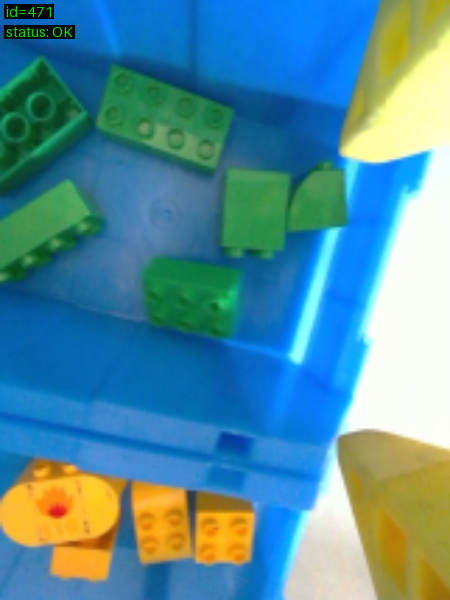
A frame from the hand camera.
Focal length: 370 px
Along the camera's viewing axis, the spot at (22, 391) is 10.8 centimeters out.
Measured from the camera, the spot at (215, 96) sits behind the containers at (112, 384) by 6.4 centimeters.
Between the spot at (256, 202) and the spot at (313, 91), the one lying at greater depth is the spot at (256, 202).
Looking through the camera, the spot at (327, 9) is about 11.0 centimeters away.
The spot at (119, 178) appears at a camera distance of 20.4 centimeters.
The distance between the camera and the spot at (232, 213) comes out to 18.0 centimeters.
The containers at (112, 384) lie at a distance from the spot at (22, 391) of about 2.7 centimeters.
